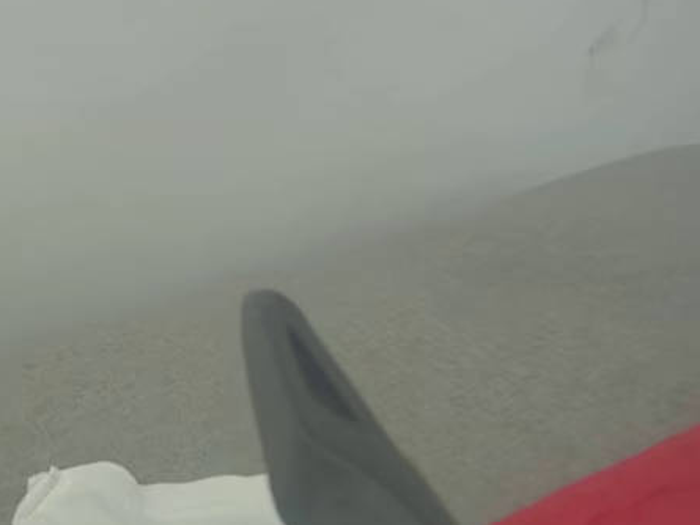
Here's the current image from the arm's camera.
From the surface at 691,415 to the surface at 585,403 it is 0.042 metres.
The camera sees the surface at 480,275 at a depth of 0.489 metres.
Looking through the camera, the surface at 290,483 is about 0.085 metres away.
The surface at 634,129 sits 0.966 metres from the camera.
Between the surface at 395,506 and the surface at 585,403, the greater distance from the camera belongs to the surface at 585,403.
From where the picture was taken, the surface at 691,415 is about 0.388 metres away.
